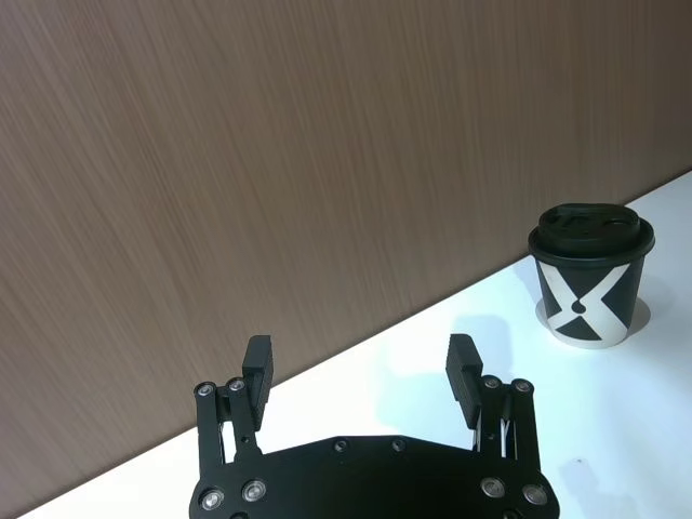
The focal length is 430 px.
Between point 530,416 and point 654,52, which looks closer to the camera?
point 530,416

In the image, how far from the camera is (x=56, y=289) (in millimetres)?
319

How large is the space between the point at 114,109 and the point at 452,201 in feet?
1.068

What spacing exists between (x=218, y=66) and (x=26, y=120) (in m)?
0.135

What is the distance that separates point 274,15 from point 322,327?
28.1 cm

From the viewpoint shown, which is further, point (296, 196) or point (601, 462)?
point (296, 196)

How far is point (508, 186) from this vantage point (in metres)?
0.489

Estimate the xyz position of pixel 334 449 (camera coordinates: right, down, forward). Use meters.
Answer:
(-0.003, 0.057, 0.128)

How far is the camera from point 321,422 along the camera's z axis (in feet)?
1.211

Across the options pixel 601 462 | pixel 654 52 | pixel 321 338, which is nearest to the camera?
pixel 601 462

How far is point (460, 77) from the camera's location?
41.9 cm

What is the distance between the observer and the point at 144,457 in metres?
0.379

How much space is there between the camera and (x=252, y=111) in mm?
343

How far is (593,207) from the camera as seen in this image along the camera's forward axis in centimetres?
35.9

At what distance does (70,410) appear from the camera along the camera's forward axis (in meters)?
0.349

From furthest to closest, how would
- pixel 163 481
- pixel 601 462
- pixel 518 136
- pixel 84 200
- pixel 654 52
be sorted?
pixel 654 52, pixel 518 136, pixel 163 481, pixel 84 200, pixel 601 462

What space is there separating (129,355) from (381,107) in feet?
1.020

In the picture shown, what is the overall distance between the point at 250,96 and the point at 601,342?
353 millimetres

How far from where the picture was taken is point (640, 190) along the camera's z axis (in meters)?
0.596

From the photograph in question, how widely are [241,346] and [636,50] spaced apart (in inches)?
22.65

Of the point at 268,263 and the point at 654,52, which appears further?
the point at 654,52

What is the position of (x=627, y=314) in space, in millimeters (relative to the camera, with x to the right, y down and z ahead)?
(231, 43, 345)

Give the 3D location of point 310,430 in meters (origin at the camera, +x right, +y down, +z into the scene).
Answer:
(-0.029, 0.145, 0.363)
